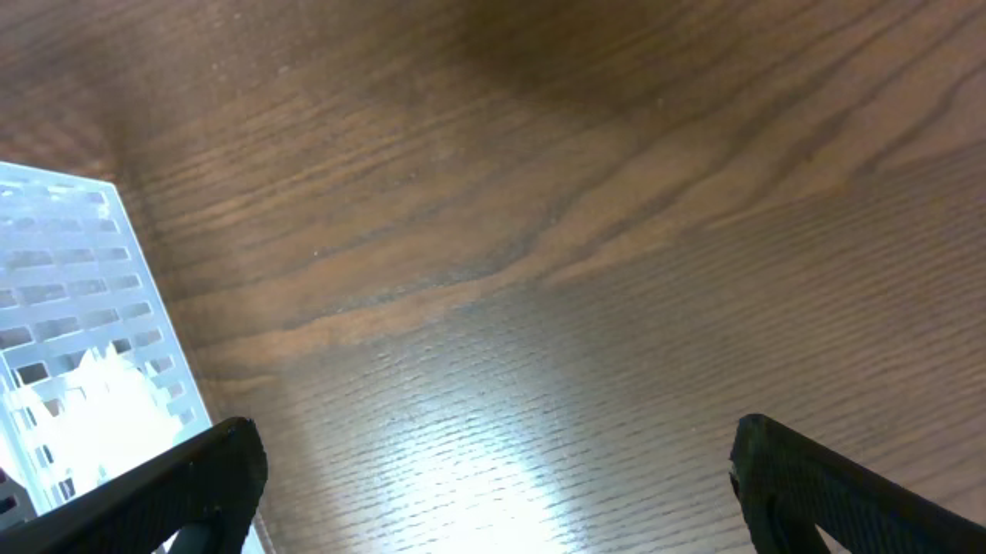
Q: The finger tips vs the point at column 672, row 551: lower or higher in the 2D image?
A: Higher.
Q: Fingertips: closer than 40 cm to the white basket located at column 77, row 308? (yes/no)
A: Yes.
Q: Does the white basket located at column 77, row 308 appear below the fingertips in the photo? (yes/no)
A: No.
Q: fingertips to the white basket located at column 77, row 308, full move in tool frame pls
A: 16.7 cm left; 2.4 cm down; 10.4 cm forward.
